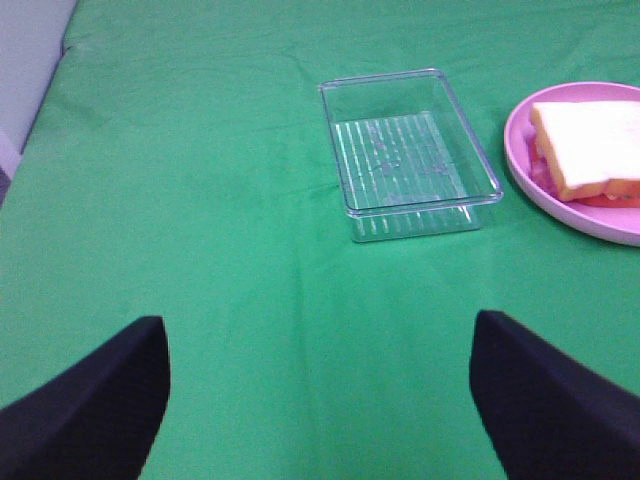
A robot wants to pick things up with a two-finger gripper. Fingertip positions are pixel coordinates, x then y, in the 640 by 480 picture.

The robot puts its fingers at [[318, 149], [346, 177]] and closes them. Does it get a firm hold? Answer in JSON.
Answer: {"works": false, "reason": "slips"}

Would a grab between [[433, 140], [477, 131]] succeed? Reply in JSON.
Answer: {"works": true}

